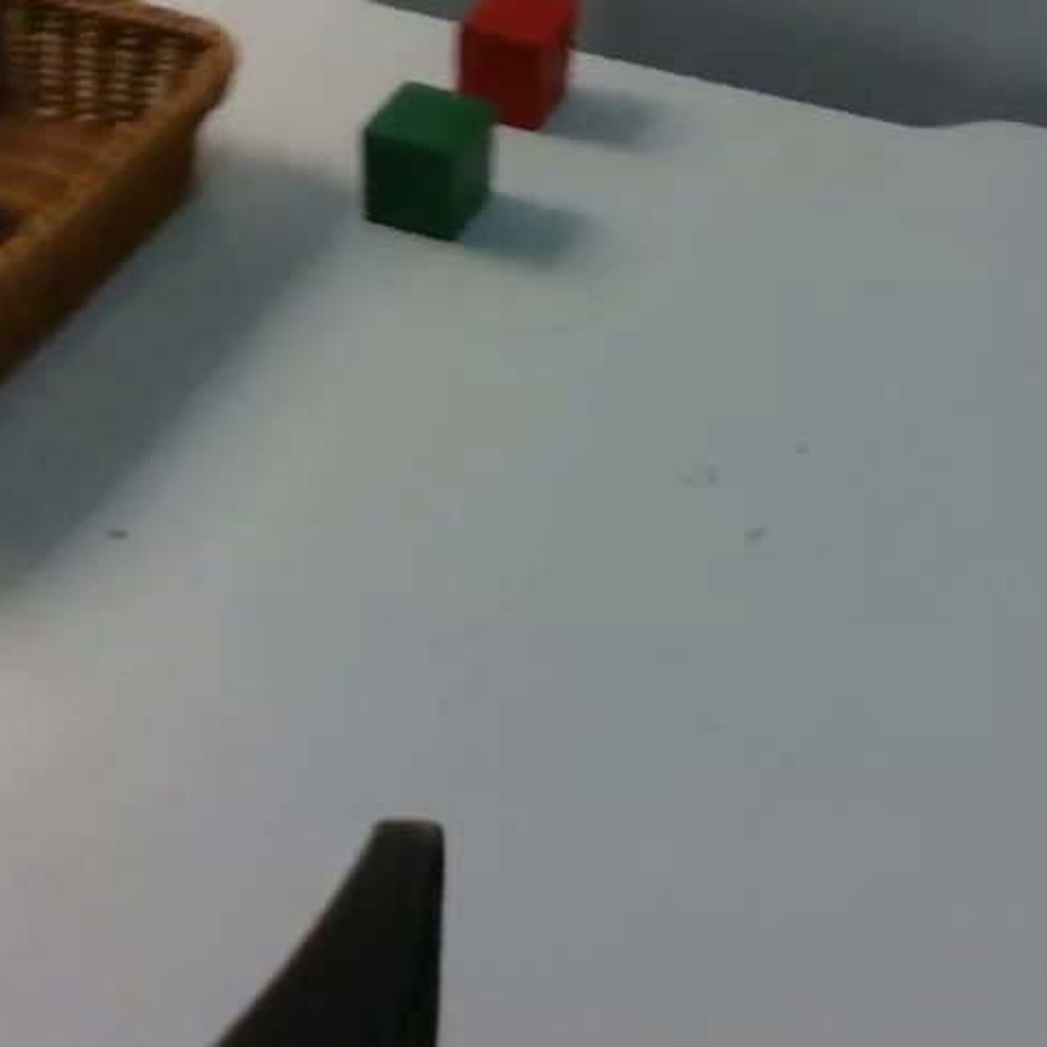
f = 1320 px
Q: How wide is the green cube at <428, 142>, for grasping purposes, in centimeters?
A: 6.2 cm
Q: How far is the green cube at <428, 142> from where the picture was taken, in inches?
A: 24.7 in
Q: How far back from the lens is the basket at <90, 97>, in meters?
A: 0.702 m
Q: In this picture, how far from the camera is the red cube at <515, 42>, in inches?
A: 27.4 in
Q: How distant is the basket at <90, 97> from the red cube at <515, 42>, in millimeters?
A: 224 mm
